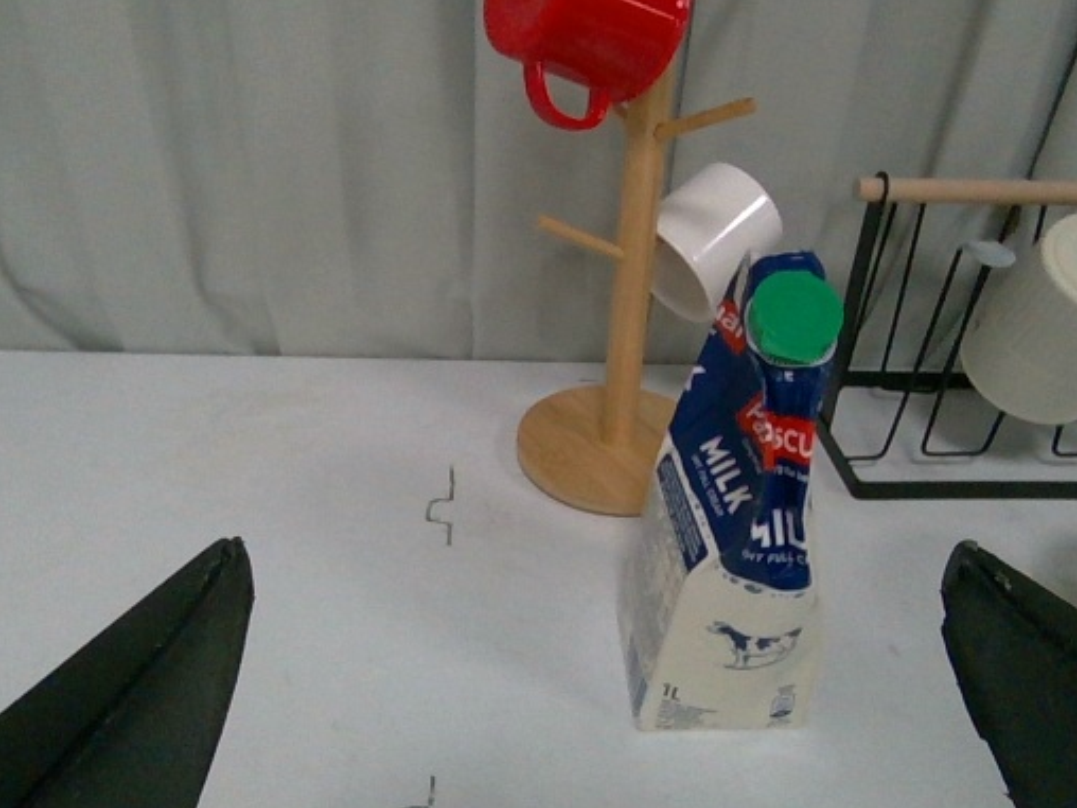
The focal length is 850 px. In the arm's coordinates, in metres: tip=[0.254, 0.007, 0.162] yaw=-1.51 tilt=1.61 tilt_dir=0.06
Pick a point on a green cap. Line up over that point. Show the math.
Green cap: at (793, 304)
Where the gripper would land: below the picture
Gap right in the picture ≈ 0.089 m
Gap up in the picture ≈ 0.177 m
Picture right, in the arm's axes = (cos(yaw), sin(yaw)) = (cos(-1.51), sin(-1.51)) = (0.061, -0.998)
Picture up, in the arm's axes = (-sin(yaw), cos(yaw)) = (0.998, 0.061)
Move = gap right * picture right + gap up * picture up = 0.089 * (0.061, -0.998) + 0.177 * (0.998, 0.061) = (0.182, -0.078) m
Target = tip + move = (0.254, 0.007) + (0.182, -0.078) = (0.436, -0.071) m
Distance to move = sqrt(0.182^2 + (-0.078)^2) = 0.198 m
Already lined up (within 0.02 m)? 0.198 >= 0.02, so no
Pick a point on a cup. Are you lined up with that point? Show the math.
Cup: at (586, 1)
Where the gripper would land: below the picture
Gap right in the picture ≈ 0.024 m
Gap up in the picture ≈ 0.303 m
Picture right, in the arm's axes = (cos(yaw), sin(yaw)) = (cos(-1.51), sin(-1.51)) = (0.061, -0.998)
Picture up, in the arm's axes = (-sin(yaw), cos(yaw)) = (0.998, 0.061)
Move = gap right * picture right + gap up * picture up = 0.024 * (0.061, -0.998) + 0.303 * (0.998, 0.061) = (0.304, -0.005) m
Target = tip + move = (0.254, 0.007) + (0.304, -0.005) = (0.558, 0.002) m
Distance to move = sqrt(0.304^2 + (-0.005)^2) = 0.304 m
Lined up (within 0.02 m)? 0.304 >= 0.02, so no
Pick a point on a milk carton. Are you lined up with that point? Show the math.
Milk carton: at (719, 605)
Where the gripper would land: below the picture
Gap right in the picture ≈ 0.078 m
Gap up in the picture ≈ 0.159 m
Picture right, in the arm's axes = (cos(yaw), sin(yaw)) = (cos(-1.51), sin(-1.51)) = (0.061, -0.998)
Picture up, in the arm's axes = (-sin(yaw), cos(yaw)) = (0.998, 0.061)
Move = gap right * picture right + gap up * picture up = 0.078 * (0.061, -0.998) + 0.159 * (0.998, 0.061) = (0.163, -0.068) m
Target = tip + move = (0.254, 0.007) + (0.163, -0.068) = (0.417, -0.061) m
Distance to move = sqrt(0.163^2 + (-0.068)^2) = 0.177 m
Lined up (within 0.02 m)? 0.177 >= 0.02, so no
